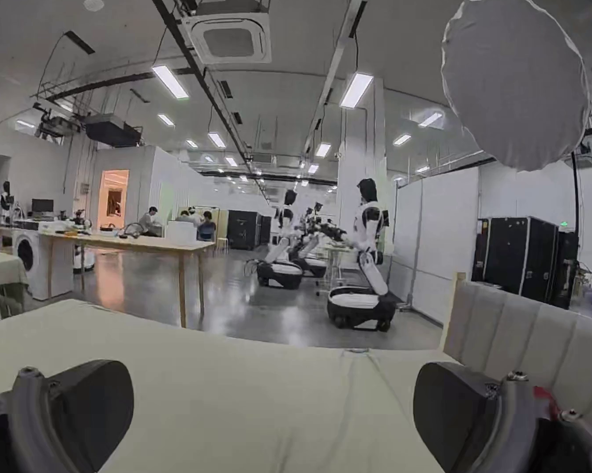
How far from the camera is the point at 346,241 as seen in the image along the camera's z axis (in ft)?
7.58

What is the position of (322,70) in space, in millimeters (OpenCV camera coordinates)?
(732, -4093, 5329)

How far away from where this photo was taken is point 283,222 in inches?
148.12

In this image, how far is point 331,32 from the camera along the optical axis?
3911 millimetres

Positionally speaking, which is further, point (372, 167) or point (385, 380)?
point (372, 167)

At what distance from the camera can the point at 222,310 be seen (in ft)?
8.52

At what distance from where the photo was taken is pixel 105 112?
18.474 feet

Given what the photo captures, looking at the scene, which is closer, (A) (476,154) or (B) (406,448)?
(B) (406,448)

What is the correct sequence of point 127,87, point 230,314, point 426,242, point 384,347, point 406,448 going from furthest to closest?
point 127,87
point 426,242
point 230,314
point 384,347
point 406,448

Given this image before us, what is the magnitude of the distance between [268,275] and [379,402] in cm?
316.6

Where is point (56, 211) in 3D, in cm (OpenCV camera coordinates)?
(-683.1, -81.1, 494.0)

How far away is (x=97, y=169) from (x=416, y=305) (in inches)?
346.28

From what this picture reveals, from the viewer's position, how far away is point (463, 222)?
2.29 m

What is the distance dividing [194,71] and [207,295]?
3.75 m

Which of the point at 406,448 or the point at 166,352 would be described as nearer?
the point at 406,448

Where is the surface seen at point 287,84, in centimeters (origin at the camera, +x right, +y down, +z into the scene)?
(-15.2, -418.9, 609.7)

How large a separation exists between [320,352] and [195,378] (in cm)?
51.9

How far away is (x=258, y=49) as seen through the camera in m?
2.65

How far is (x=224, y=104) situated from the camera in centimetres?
721.0

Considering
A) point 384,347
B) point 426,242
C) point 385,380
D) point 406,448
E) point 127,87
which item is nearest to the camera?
point 406,448

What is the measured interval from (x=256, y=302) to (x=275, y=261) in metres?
1.01

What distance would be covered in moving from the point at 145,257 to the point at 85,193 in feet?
10.88

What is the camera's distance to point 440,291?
255.8 centimetres
